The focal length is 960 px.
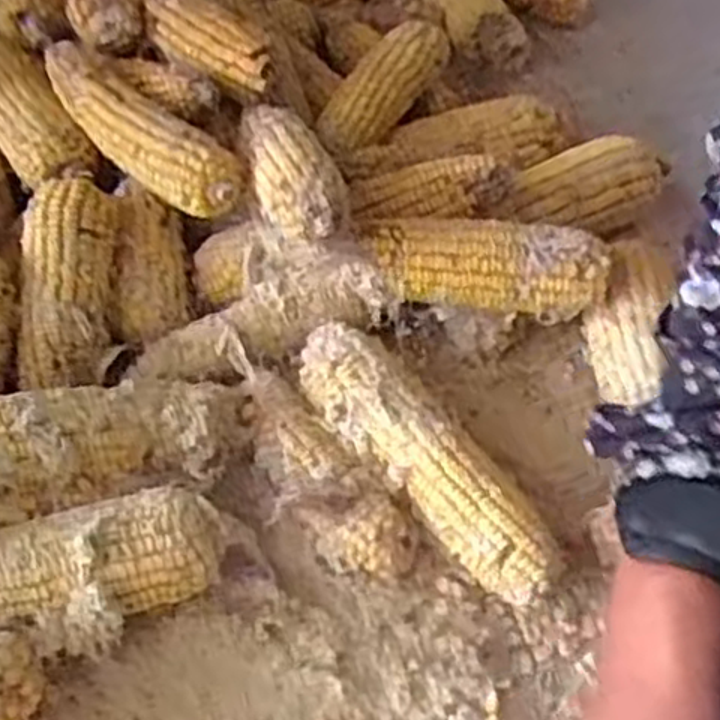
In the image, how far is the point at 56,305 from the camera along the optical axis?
0.599 meters

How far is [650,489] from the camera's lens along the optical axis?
321mm

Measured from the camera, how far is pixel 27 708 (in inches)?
18.37

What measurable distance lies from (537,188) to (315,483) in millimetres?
295

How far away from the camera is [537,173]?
2.303ft

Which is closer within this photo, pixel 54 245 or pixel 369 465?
pixel 369 465

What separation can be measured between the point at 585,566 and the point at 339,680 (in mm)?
158

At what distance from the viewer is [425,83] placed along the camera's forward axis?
77.8 cm

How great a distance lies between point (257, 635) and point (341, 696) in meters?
0.056

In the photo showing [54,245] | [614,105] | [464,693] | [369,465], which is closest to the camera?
[464,693]

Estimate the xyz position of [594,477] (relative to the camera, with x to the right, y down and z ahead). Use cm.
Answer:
(14.3, 7.2, 59.2)

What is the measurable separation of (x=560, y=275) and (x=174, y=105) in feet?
0.946

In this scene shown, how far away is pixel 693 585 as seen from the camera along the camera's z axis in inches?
11.96

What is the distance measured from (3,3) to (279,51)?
20.7 centimetres

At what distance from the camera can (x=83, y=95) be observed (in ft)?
2.183

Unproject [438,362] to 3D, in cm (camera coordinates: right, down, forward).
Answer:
(5.3, 0.2, 65.5)

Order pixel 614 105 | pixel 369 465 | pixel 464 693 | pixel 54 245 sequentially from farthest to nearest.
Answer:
pixel 614 105, pixel 54 245, pixel 369 465, pixel 464 693

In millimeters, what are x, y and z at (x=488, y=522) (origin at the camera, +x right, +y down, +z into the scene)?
(68, 87, 517)

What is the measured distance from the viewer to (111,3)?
0.705 m

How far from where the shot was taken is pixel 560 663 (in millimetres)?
517

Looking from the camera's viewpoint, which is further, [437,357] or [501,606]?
[437,357]

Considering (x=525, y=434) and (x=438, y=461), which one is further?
(x=525, y=434)

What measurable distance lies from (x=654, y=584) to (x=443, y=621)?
0.237 metres
